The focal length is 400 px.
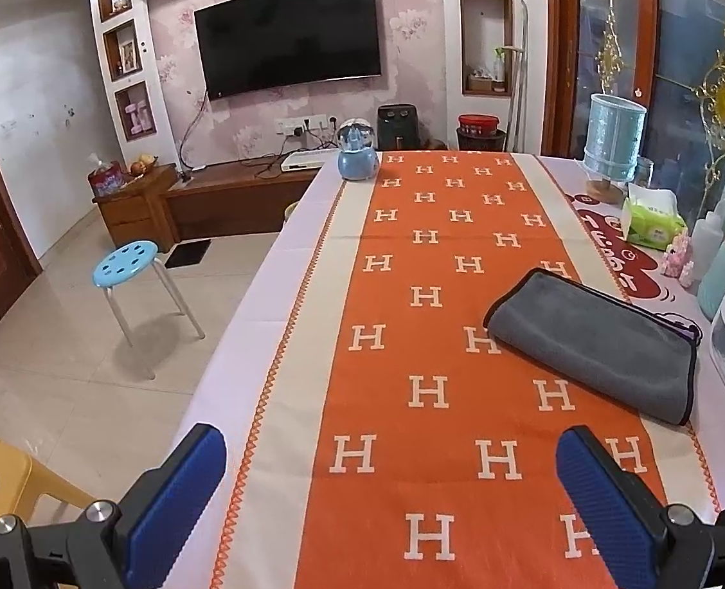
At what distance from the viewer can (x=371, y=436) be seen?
40.5 centimetres

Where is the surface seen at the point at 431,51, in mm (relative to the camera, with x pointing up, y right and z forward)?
(1410, 374, 1953)

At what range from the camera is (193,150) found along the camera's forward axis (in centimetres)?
248.7

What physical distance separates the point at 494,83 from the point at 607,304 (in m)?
1.956

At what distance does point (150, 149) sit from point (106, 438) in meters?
1.983

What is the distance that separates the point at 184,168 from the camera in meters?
2.526

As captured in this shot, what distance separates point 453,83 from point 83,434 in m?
2.587

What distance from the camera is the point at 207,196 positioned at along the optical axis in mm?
2289

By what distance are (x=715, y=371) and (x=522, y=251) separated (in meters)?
0.392

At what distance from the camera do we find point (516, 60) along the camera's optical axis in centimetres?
182.5

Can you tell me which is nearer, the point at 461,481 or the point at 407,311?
the point at 461,481

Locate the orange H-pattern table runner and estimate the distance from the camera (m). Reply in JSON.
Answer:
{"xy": [441, 395], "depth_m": 0.439}

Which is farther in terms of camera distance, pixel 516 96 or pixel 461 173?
pixel 516 96

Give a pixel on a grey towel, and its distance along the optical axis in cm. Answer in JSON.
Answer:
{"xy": [600, 346], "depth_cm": 44.6}

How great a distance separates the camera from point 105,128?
9.633ft

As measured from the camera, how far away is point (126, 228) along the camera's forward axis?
2325 mm

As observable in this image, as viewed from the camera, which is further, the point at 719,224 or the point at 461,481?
the point at 719,224

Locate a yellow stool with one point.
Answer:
[4, 481]

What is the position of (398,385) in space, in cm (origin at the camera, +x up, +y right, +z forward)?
(-10.7, 4.2, 45.7)

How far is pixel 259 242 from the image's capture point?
2.355 meters

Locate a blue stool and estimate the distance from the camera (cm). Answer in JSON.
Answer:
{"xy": [129, 265], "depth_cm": 136.5}
